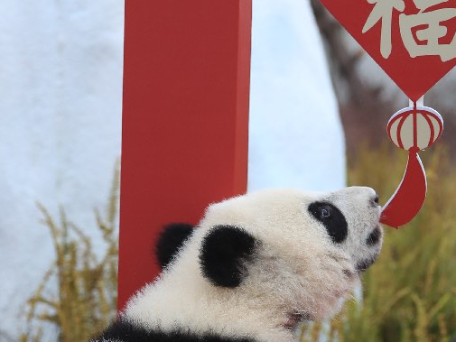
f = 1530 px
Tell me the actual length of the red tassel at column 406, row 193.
Approx. 8 cm.
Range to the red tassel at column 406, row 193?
Approx. 162 cm.
